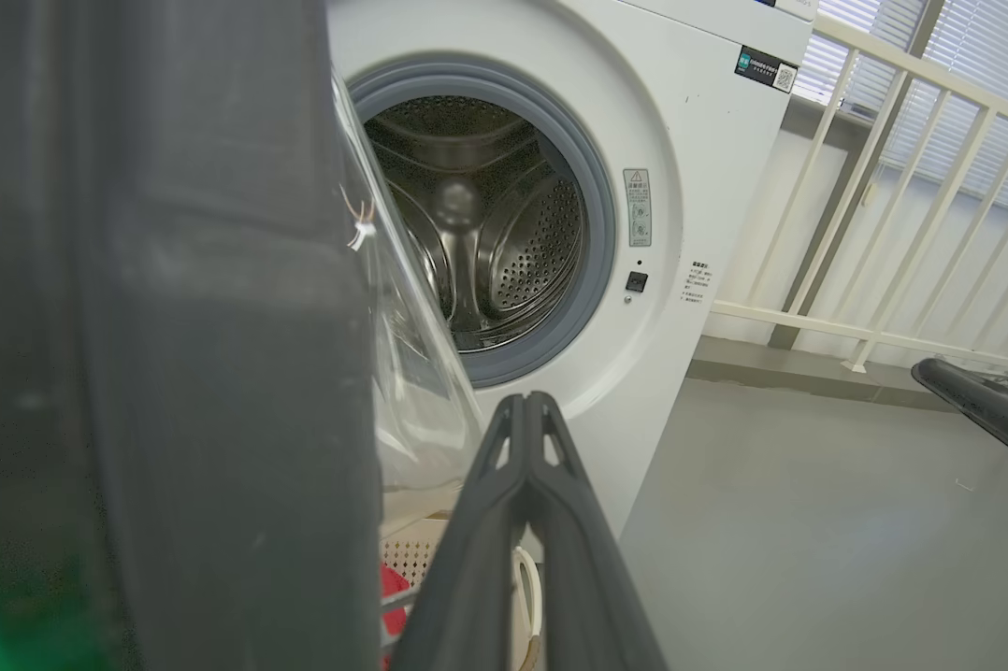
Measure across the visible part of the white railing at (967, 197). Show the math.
Actual size: about 71.2 cm
Edges: (907, 348), (1007, 101)
Size in the image = sqrt((1007 - 907)^2 + (348 - 101)^2) = 266 px
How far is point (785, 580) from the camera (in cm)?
72.8
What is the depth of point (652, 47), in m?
0.394
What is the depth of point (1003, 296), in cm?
136.9
